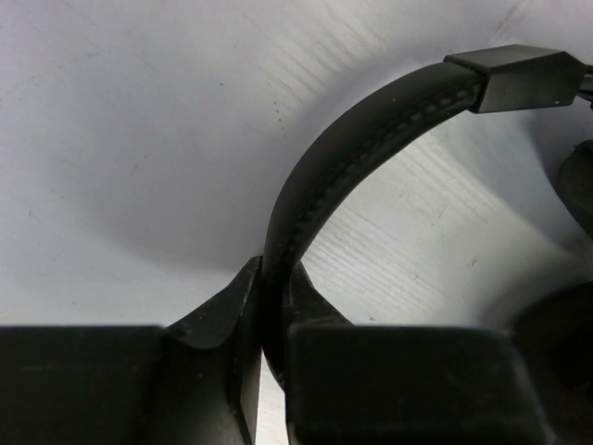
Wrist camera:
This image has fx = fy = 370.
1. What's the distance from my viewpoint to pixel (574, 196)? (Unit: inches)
4.8 inches
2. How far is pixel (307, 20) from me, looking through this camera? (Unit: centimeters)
11.1 centimeters
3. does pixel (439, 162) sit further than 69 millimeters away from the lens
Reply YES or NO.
YES
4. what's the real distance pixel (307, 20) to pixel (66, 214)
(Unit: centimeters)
10.7 centimeters
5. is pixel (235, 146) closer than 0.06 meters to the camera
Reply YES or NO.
NO
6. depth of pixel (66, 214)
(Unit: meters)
0.132 meters
